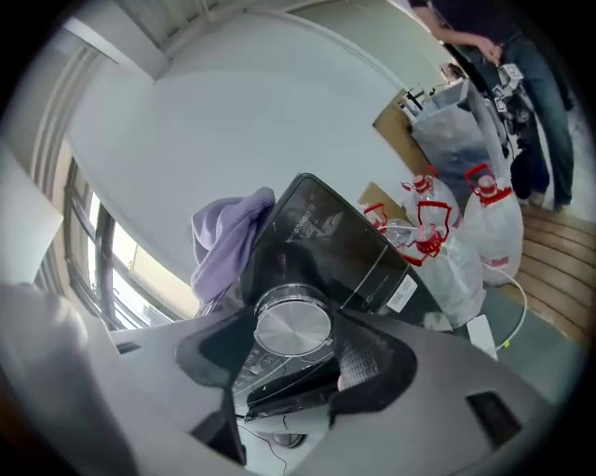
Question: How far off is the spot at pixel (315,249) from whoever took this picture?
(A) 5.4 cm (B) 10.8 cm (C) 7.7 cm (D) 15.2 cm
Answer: B

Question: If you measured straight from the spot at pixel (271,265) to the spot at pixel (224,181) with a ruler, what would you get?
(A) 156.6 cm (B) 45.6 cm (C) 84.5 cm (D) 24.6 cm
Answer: C

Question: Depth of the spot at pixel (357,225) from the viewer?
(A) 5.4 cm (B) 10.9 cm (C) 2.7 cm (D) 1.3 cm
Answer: B

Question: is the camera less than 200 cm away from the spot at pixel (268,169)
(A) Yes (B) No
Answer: A

